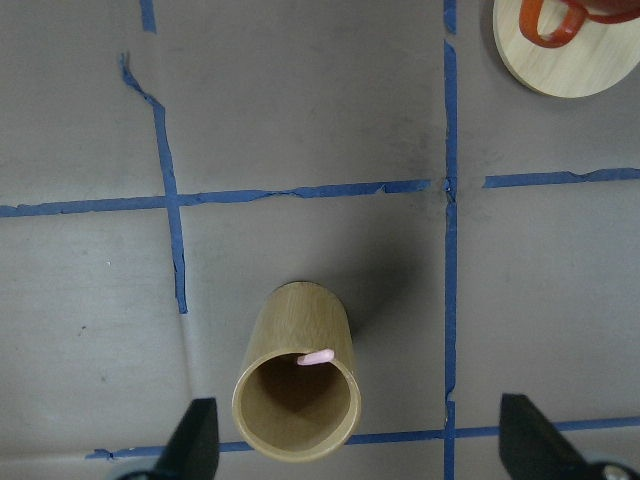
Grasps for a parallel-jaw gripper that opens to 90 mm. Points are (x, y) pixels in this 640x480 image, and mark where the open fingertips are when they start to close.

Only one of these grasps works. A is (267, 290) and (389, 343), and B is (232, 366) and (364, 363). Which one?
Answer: B

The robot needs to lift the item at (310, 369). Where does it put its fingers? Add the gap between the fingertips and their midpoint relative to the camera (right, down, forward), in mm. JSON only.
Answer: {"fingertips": [[232, 377], [363, 388]], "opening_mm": 90, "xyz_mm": [-19, 100, 317]}

